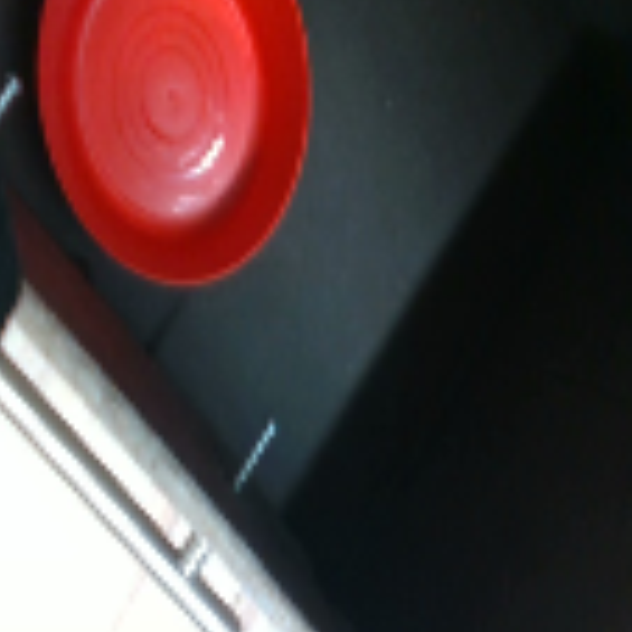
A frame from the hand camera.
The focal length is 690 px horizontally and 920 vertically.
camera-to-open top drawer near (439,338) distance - 406 mm
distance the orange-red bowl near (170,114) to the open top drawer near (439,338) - 179 mm
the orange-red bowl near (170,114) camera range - 340 mm
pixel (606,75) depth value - 413 mm
